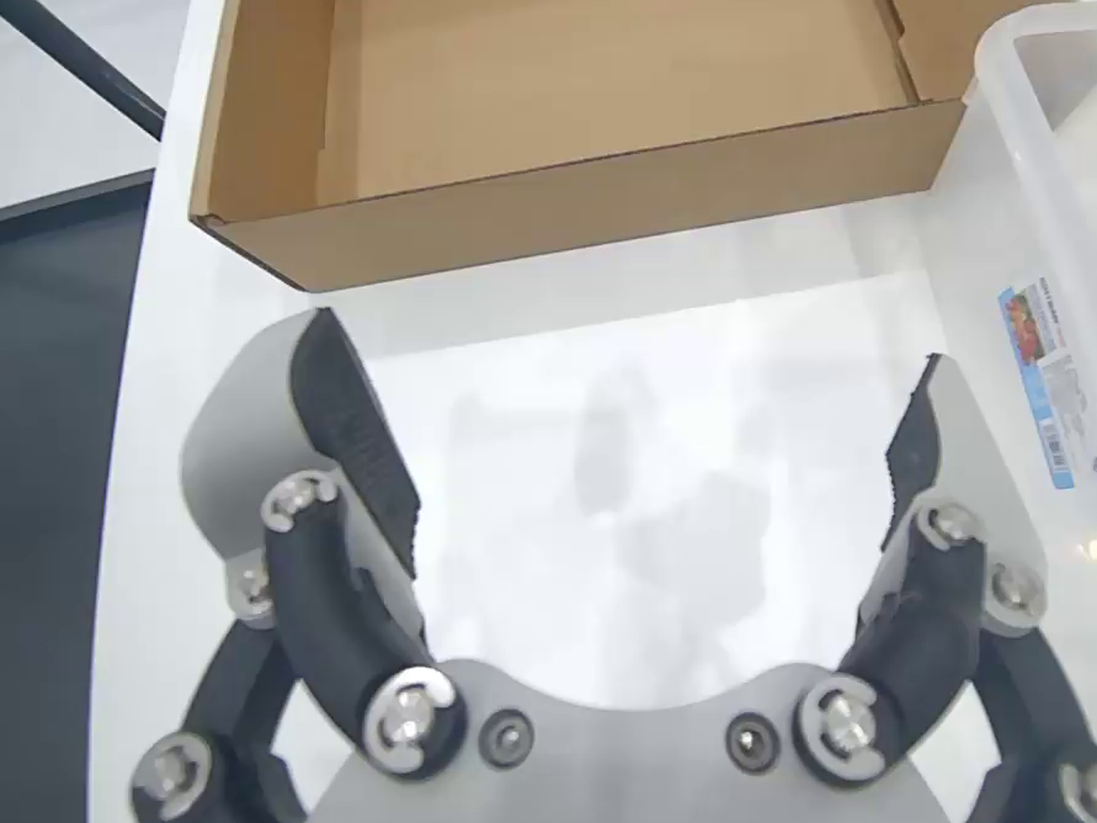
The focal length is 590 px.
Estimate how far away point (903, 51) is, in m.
0.270
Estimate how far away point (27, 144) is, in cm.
93.3
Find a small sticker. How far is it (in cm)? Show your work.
Position in the image: (1045, 361)
Edge pixels: (1023, 286), (1078, 472)
Span in the image = sqrt((1078 - 1023)^2 + (472 - 286)^2) = 194 px
Real span: about 5.3 cm
Depth = focal length * real span / span in the image = 590 * 5.3 / 194 = 16.1 cm
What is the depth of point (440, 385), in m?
0.238
